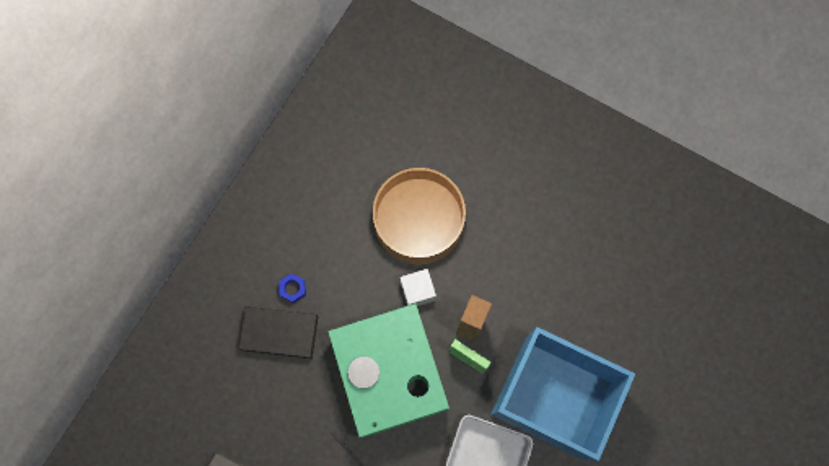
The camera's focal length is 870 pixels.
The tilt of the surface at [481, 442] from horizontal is 0°.
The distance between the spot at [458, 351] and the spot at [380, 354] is 9.5 cm.
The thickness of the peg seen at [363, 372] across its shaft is 3.8 cm.
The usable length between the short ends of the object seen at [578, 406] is 11.6 cm.
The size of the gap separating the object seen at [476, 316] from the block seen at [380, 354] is 4.1 cm.
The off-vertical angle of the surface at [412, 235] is 90°.
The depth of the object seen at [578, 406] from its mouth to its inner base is 10.2 cm.
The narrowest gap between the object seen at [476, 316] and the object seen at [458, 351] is 1.5 cm.
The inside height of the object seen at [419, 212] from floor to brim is 3.8 cm.
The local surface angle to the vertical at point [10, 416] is 0°.
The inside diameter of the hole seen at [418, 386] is 2.7 cm.
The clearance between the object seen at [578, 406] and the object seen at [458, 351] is 3.0 cm.
